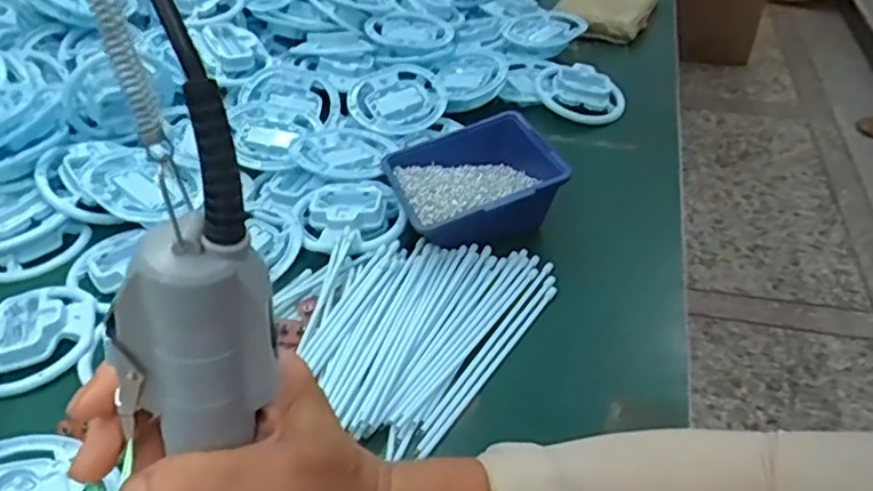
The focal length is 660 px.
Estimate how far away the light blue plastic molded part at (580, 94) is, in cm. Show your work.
Endpoints: (538, 73), (622, 114)
True size ≈ 10.5 cm
Size in the image = √((622 - 538)² + (114 - 73)²) = 93 px
Distance = focal length × true size / size in the image = 660 × 10.5 / 93 = 74.5 cm
